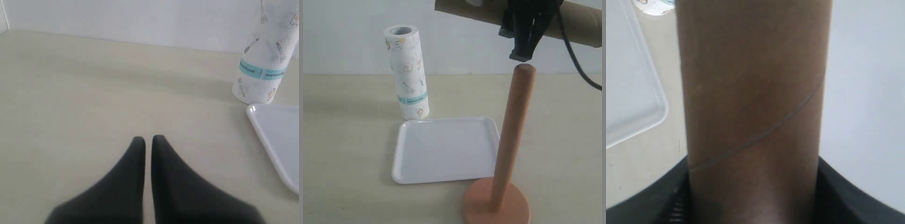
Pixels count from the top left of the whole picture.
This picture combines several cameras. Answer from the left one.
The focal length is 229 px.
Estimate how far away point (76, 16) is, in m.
0.610
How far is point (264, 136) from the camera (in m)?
0.352
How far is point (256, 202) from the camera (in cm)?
27.0
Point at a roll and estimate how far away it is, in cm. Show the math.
Location: (269, 51)
Opposite edges: (249, 44), (290, 58)
Size in the image = sqrt((290 - 249)^2 + (58 - 44)^2) = 43 px
True size: about 7.2 cm
Distance = focal length * true size / size in the image = 229 * 7.2 / 43 = 38.3 cm
